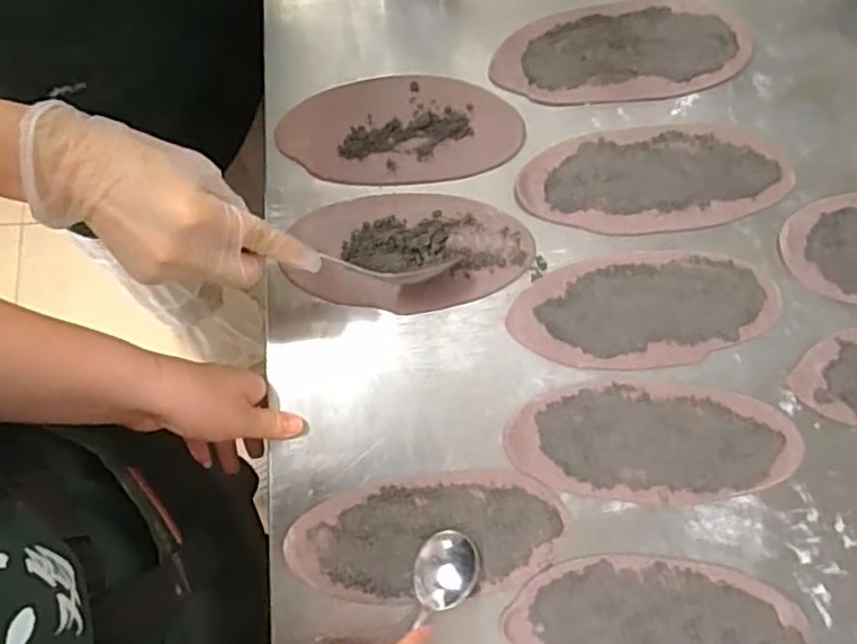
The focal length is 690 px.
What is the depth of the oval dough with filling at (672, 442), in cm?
49.9
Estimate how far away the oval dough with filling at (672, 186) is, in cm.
54.0
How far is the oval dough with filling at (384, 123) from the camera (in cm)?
54.6
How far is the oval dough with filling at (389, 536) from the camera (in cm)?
48.6
